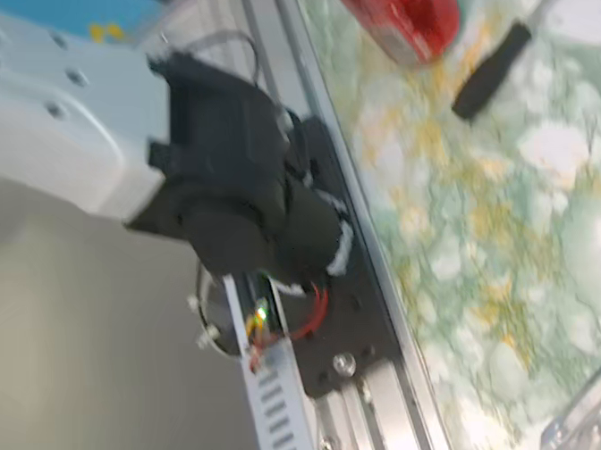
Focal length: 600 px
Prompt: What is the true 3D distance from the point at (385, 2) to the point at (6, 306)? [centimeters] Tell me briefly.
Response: Around 43.9 centimetres.

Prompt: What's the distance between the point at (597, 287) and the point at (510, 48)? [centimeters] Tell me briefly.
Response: Looks like 17.3 centimetres.

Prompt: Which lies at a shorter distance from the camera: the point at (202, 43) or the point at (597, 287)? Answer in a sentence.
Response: The point at (597, 287) is closest.

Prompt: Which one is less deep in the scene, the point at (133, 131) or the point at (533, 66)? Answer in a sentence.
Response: Pretty sure it's the point at (133, 131).

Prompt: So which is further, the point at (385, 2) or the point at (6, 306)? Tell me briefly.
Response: Looks like the point at (6, 306).

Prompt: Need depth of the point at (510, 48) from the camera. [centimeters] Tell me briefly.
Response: 40.6 centimetres from the camera.

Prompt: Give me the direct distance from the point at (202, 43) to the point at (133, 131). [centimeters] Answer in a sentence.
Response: That's roughly 30.8 centimetres.

